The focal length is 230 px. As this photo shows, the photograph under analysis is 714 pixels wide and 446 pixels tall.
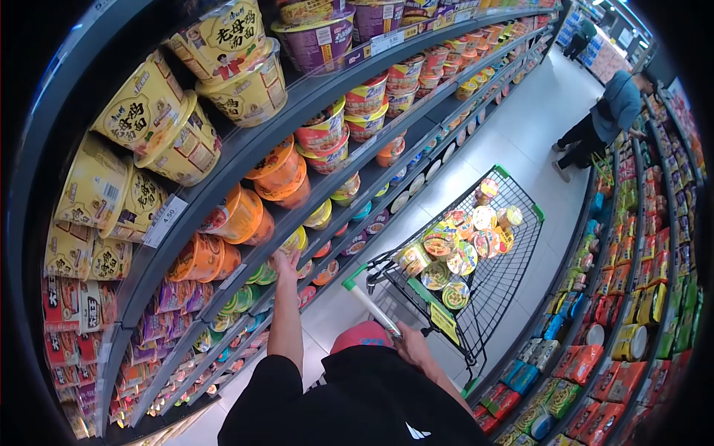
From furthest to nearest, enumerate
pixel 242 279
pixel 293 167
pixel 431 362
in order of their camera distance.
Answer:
pixel 242 279 → pixel 431 362 → pixel 293 167

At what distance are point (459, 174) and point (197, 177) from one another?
1.72m

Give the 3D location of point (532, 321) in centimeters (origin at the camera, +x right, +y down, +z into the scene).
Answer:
(132.2, 67.4, 130.2)

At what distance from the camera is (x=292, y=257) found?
71.9 cm

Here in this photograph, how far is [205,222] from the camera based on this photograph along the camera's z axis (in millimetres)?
366

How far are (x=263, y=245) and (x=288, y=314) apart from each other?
0.19 m

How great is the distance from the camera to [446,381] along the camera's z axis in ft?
1.47

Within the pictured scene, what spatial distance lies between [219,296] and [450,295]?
0.92 m

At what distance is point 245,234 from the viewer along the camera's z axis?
1.499ft

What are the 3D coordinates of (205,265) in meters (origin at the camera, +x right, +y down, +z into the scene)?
(-0.324, 0.068, 0.400)

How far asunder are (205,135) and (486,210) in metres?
1.13

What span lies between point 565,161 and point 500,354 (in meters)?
1.90

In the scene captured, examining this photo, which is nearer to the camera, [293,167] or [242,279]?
[293,167]

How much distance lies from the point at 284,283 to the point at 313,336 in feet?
3.31

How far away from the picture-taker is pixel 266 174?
39.1 centimetres

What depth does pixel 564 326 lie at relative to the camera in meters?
1.03

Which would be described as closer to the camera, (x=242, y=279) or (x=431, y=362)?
(x=431, y=362)

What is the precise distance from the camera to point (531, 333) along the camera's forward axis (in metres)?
1.20

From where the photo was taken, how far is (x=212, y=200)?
302 millimetres

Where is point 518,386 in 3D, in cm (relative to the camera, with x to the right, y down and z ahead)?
(94.0, 91.1, 89.2)

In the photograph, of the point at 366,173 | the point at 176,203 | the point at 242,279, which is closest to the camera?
the point at 176,203

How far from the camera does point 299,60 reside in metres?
0.29
